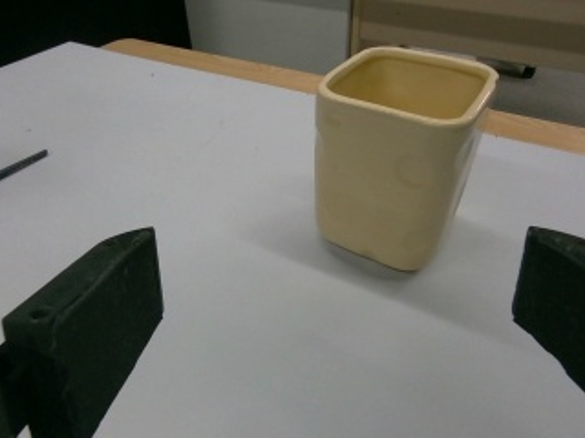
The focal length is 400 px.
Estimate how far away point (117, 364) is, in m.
0.074
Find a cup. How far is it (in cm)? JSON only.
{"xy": [403, 152], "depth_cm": 19.1}
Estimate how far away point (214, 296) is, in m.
0.241
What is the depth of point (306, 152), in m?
0.356
